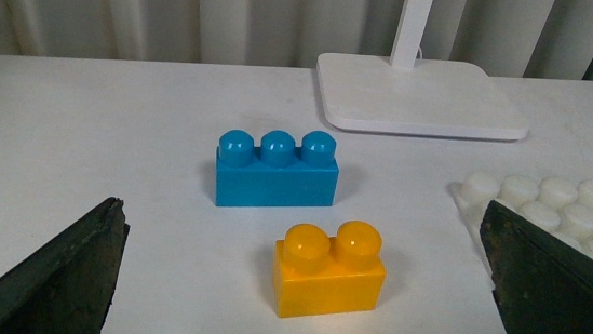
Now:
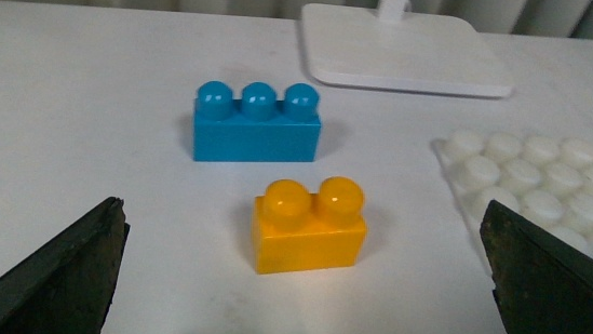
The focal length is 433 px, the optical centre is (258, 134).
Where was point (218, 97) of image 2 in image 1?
[239, 145]
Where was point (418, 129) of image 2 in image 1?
[434, 172]
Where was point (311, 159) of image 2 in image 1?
[329, 203]
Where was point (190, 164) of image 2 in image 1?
[213, 210]
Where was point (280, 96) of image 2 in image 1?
[298, 143]
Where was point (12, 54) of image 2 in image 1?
[46, 106]
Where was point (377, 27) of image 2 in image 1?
[391, 74]
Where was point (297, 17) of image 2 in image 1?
[313, 66]
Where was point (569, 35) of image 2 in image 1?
[583, 77]
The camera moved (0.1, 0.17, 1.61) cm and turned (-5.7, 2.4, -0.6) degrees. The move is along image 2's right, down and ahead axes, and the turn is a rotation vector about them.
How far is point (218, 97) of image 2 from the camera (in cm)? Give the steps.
In image 1: (239, 145)
Lens distortion: small
With the camera's turn undone = (239, 145) rotated by (5.7, -2.4, 0.6) degrees = (221, 102)
Shift in y = 102 − 97 = 5 px, too small to triangulate
Depth ≈ 30.9 cm
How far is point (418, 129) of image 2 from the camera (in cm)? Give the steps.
In image 1: (434, 172)
Lens distortion: small
With the camera's turn undone = (434, 172) rotated by (5.7, -2.4, 0.6) degrees = (412, 130)
Shift in x = 412 − 418 = -6 px, too small to triangulate
Depth ≈ 39.6 cm
